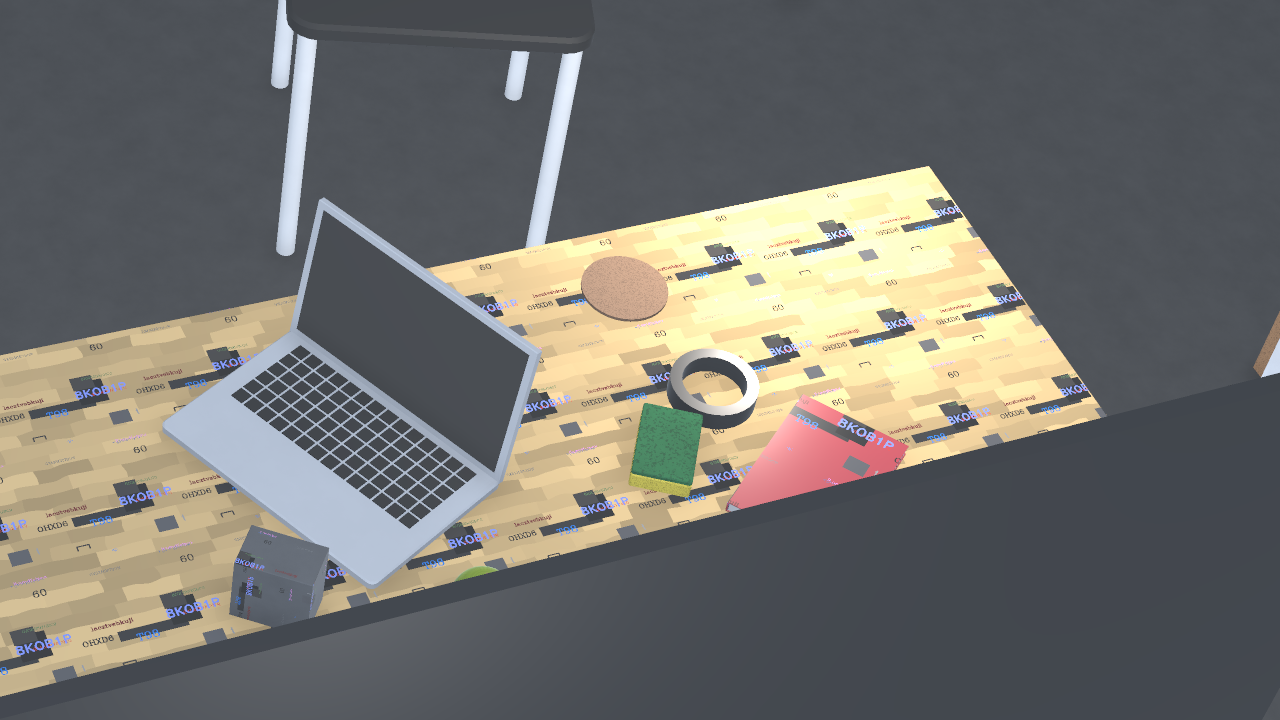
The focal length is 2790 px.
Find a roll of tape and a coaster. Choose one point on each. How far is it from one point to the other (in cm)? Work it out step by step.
Roll of tape: pixel (720, 366), depth ≈ 322.7 cm
Coaster: pixel (624, 288), depth ≈ 329.9 cm
Difference in the image plane ≈ 14.5 cm
Depth difference = 329.9 - 322.7 = 7.2 cm
Distance = √(difference in the image plane² + depth difference²) = √(14.5² + 7.2²) = 16.2 cm
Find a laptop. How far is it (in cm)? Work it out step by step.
Pixel: (367, 405)
Edge pixels: (282, 523), (449, 286)
Apparent size = √((449 - 282)² + (523 - 286)²) = 290 px
Physical size ≈ 30.9 cm
Depth = focal length × physical size / apparent size = 2790 × 30.9 / 290 = 297.3 cm
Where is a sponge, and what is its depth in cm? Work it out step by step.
Pixel: (666, 450)
Edge pixels: (635, 444), (696, 455)
Apparent size = √((696 - 635)² + (455 - 444)²) = 62 px
Physical size ≈ 6.9 cm
Depth = focal length × physical size / apparent size = 2790 × 6.9 / 62 = 310.5 cm
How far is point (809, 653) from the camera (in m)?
2.60
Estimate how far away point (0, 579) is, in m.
2.86
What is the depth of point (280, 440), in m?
3.04
